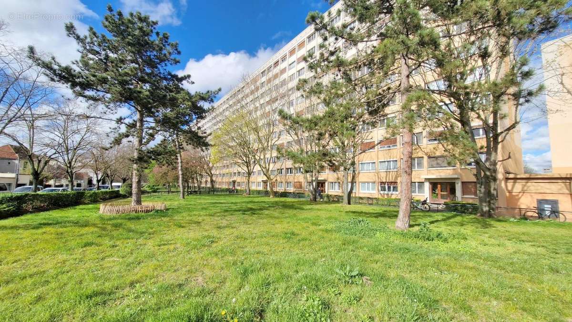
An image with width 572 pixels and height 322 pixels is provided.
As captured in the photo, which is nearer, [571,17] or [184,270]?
[184,270]

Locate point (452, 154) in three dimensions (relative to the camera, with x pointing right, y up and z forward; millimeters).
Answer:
(8425, 351, 11391)

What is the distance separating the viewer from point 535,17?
724cm

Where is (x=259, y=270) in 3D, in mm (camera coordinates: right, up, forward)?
(-536, -2177, 4469)

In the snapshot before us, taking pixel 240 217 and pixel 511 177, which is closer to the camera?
pixel 240 217

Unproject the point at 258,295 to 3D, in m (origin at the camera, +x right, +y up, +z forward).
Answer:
(-0.43, -2.07, 3.45)

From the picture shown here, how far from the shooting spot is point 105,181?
69125mm

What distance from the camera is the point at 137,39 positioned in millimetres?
12906

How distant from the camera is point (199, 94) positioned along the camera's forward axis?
14.1 metres

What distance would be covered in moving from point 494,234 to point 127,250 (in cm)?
1240

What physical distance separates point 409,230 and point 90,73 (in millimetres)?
15910

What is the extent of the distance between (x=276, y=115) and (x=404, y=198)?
22252 mm

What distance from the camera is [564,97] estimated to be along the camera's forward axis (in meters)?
16.1

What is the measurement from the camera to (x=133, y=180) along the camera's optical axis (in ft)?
45.6

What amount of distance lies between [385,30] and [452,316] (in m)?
9.07

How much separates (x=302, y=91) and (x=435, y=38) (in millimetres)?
5320

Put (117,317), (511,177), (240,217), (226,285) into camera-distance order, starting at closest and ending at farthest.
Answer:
(117,317) → (226,285) → (240,217) → (511,177)

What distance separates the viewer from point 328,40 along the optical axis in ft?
31.9

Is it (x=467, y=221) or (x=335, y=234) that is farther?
(x=467, y=221)

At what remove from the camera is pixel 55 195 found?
1623cm

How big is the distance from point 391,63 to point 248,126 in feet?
73.4

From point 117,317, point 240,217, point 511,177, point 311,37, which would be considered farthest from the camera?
point 311,37

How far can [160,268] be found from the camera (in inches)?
181
